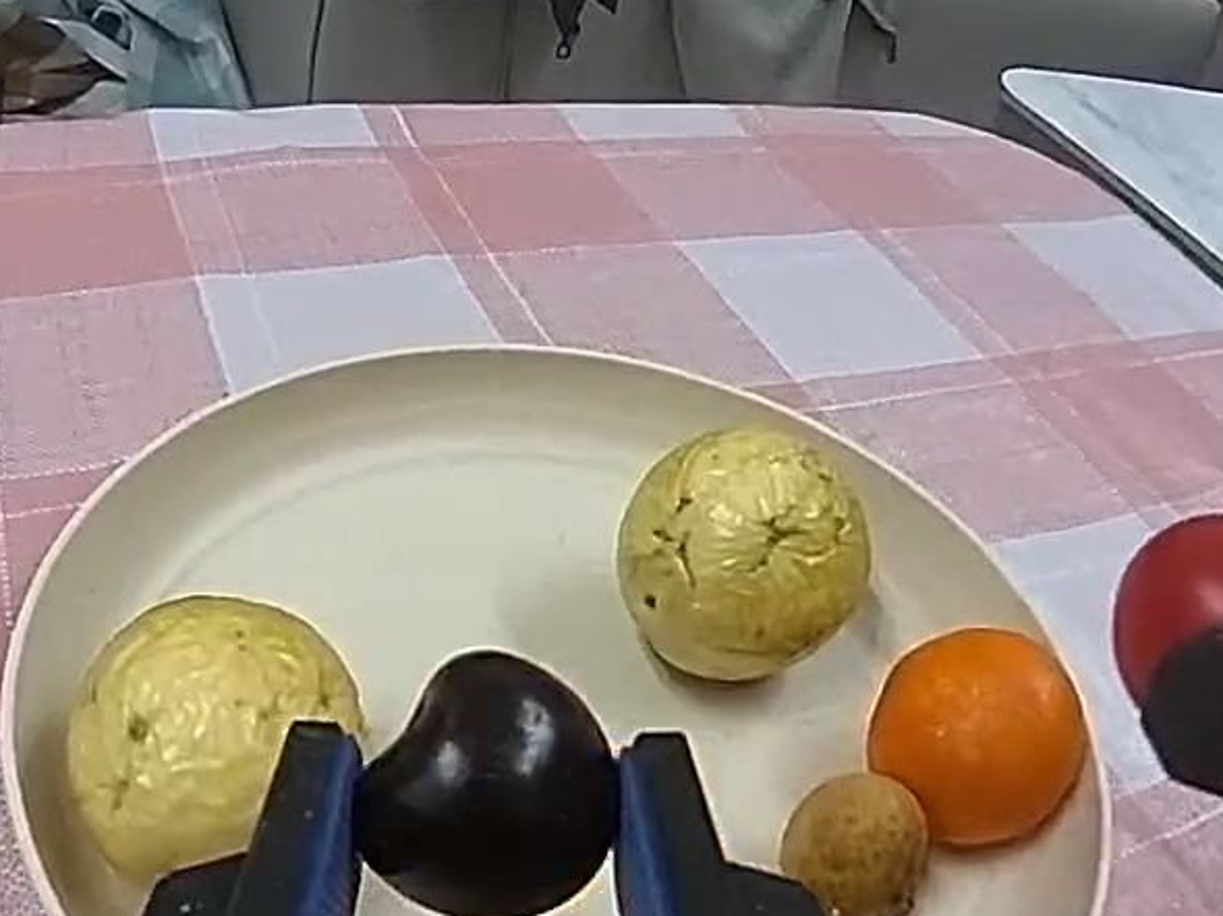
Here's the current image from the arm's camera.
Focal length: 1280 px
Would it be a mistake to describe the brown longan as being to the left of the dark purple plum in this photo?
yes
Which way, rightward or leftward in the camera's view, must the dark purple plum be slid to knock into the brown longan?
rightward
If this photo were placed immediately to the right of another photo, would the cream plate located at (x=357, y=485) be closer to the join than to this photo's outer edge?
yes
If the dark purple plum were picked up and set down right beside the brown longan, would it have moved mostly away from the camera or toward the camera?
away from the camera
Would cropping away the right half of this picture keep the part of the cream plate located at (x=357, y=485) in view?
yes
